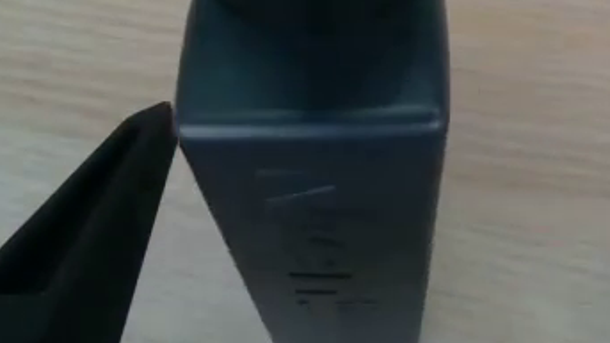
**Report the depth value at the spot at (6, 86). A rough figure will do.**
Approximately 23 cm.

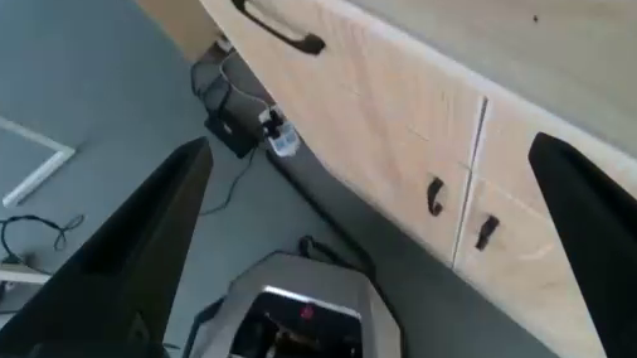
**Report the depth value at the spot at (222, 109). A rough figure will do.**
Approximately 140 cm.

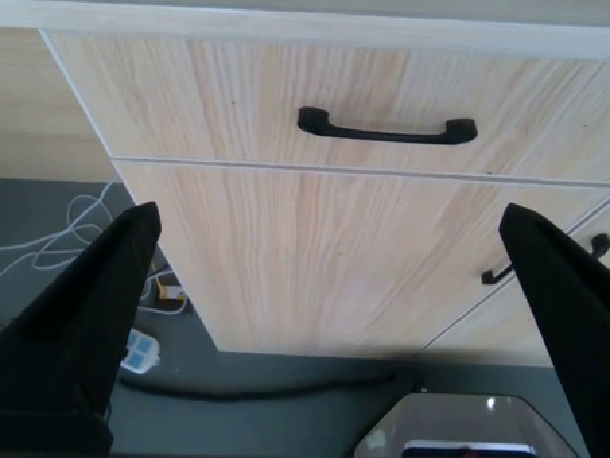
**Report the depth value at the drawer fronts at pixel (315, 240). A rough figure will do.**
Approximately 49 cm.

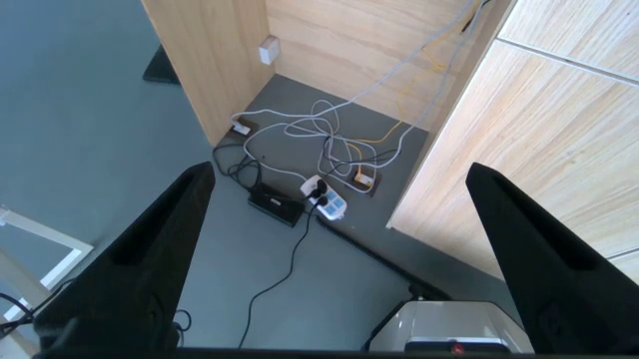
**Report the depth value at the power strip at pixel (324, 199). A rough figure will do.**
Approximately 112 cm.

